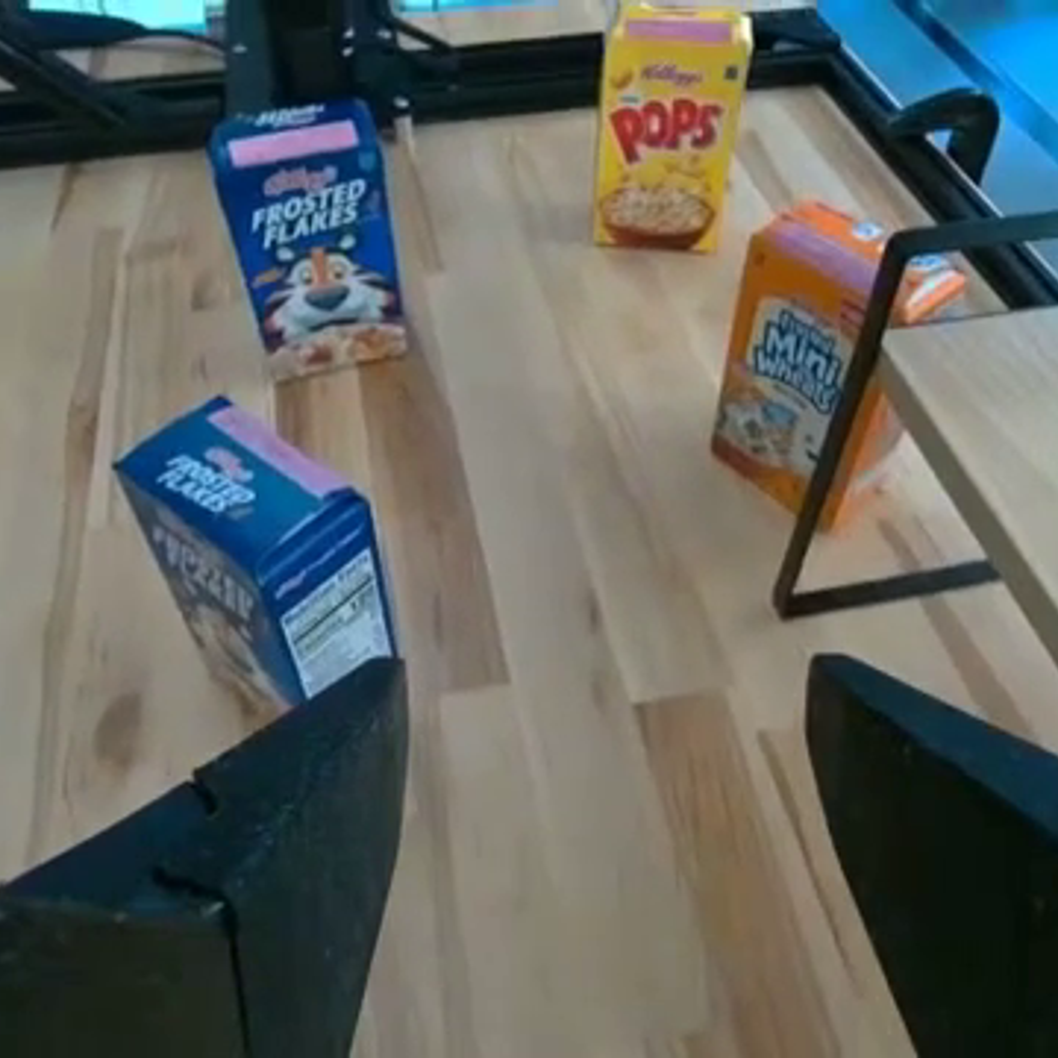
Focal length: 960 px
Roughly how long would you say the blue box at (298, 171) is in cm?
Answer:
12.6
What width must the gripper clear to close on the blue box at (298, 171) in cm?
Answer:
7.0
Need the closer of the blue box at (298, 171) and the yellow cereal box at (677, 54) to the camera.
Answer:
blue box
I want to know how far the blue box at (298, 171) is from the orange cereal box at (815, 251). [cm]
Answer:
22.3
